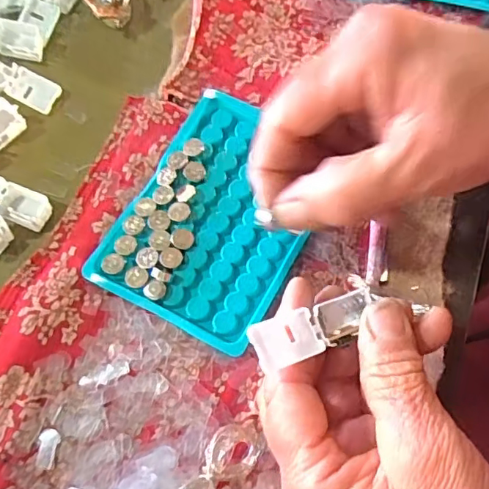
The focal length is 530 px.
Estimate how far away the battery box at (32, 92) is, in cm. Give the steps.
Endpoints: (10, 68), (61, 95)
Actual size ≈ 3.5 cm
Size in pixels = √((61 - 10)² + (95 - 68)²) = 58 px
Distance = focal length × actual size / size in pixels = 530 × 3.5 / 58 = 32.0 cm
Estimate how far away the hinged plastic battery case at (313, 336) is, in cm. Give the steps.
Endpoints: (256, 353), (382, 298)
Actual size ≈ 5.5 cm
Size in pixels = √((382 - 256)² + (353 - 298)²) = 137 px
Distance = focal length × actual size / size in pixels = 530 × 5.5 / 137 = 21.3 cm
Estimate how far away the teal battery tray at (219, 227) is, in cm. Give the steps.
Endpoints: (258, 108), (138, 307)
Actual size ≈ 12.4 cm
Size in pixels = √((258 - 138)² + (307 - 108)²) = 232 px
Distance = focal length × actual size / size in pixels = 530 × 12.4 / 232 = 28.3 cm
